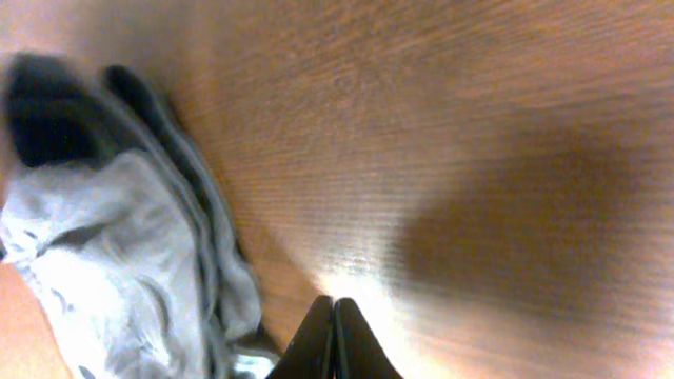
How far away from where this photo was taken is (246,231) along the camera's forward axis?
0.15 m

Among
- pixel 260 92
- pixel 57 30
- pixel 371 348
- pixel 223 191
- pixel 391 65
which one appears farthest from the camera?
pixel 57 30

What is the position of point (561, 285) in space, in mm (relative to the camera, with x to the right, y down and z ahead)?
(50, 21, 74)

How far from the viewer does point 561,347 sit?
3.07 inches

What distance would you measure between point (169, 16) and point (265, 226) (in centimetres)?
9.7

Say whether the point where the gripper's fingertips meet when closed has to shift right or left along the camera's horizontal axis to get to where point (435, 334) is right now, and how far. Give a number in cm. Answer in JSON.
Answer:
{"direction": "right", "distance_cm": 3.0}

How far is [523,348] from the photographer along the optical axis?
0.275 ft

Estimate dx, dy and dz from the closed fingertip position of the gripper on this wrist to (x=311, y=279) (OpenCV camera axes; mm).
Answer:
(-8, 0, 34)

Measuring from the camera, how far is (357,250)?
0.11m

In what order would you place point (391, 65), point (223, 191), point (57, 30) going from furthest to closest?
point (57, 30) > point (223, 191) > point (391, 65)

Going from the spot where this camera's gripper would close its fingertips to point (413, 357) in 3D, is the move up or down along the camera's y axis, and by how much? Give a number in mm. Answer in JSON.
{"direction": "down", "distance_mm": 18}

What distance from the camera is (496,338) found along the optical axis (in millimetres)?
88

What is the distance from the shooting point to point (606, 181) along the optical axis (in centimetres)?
6.5

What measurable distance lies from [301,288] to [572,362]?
88 millimetres

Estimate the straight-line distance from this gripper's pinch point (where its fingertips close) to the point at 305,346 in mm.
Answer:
31

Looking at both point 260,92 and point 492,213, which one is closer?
point 492,213

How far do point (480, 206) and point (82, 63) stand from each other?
25.3cm

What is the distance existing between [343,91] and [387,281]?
0.06 meters

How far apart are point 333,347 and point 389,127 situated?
55 millimetres

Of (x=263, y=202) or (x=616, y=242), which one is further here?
(x=263, y=202)

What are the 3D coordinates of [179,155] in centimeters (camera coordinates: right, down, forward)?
(-6.9, -1.5, 15.2)

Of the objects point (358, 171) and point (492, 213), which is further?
point (358, 171)

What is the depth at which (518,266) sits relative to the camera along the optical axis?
0.08m

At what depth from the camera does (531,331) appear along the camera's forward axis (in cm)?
8.2

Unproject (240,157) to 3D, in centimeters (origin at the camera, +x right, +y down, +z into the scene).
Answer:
(-3.7, -1.2, 13.7)

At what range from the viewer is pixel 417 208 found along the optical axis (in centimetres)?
9.2
